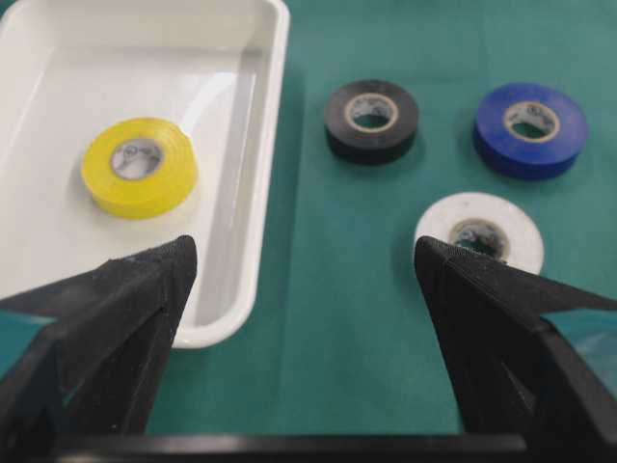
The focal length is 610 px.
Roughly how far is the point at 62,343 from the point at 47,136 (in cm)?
41.0

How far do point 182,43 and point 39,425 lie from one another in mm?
459

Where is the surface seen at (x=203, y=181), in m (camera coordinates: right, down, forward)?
(-0.068, -0.032, 0.433)

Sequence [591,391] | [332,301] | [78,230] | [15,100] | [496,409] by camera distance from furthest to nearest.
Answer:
[15,100]
[78,230]
[332,301]
[496,409]
[591,391]

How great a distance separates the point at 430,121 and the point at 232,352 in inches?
8.85

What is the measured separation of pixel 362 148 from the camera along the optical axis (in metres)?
0.422

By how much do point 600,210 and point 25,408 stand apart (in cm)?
40.0

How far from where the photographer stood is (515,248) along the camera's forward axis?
373 millimetres

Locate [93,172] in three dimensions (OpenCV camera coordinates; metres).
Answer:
(-0.139, -0.037, 0.413)

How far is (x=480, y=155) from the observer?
1.420ft

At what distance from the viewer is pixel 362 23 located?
20.36 inches

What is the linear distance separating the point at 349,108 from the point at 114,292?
0.351m

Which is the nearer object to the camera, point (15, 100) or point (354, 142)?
point (354, 142)

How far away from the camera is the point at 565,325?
0.097 metres

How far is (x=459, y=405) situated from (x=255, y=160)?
28.1cm

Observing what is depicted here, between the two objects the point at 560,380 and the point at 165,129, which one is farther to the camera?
the point at 165,129

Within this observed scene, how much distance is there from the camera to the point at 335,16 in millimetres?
523

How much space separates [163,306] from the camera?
142 millimetres

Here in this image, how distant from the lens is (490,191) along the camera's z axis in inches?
16.53

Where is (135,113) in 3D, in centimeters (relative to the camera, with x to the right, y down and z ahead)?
(-12.7, -8.7, 47.1)

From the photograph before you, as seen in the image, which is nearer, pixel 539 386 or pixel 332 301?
pixel 539 386

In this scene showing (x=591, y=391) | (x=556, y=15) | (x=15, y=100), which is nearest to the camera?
(x=591, y=391)

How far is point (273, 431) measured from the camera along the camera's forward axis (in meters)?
0.339
